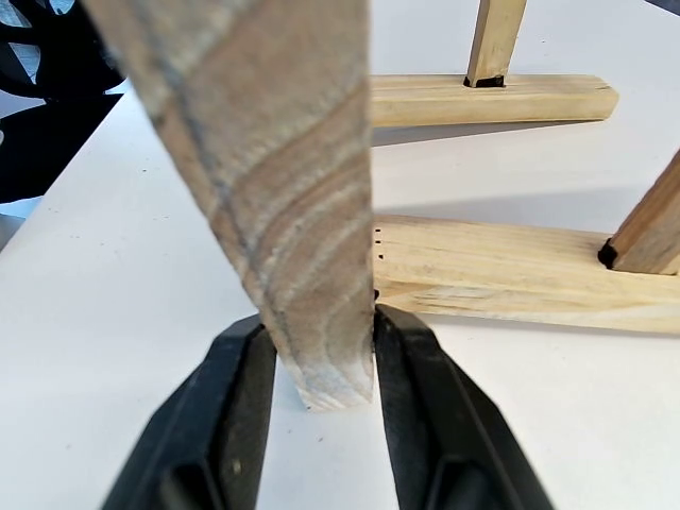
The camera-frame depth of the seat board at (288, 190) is 5.8cm.
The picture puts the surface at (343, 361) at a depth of 9.2cm.
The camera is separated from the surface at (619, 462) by 10.4cm.
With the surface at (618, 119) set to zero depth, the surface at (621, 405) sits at -11.3cm.
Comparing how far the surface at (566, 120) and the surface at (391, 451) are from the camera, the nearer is the surface at (391, 451).
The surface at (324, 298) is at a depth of 7.3cm.
